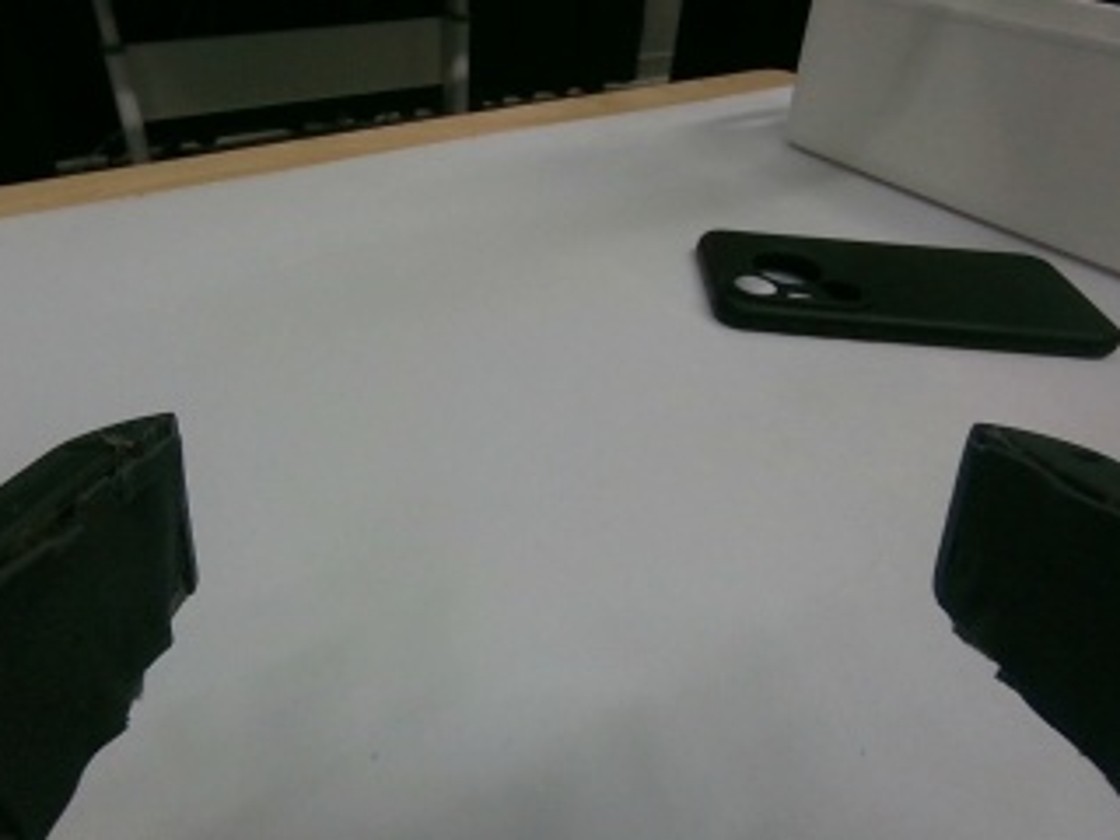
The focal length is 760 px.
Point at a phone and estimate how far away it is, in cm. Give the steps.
Position in the image: (789, 285)
Endpoints: (706, 278), (1097, 309)
Size in pixels = sqrt((1097 - 706)**2 + (309 - 278)**2) = 392 px
Real size ~ 16.4 cm
Depth = focal length * real size / size in pixels = 760 * 16.4 / 392 = 31.8 cm
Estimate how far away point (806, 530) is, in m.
0.226
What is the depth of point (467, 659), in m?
0.187
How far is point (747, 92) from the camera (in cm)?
62.3
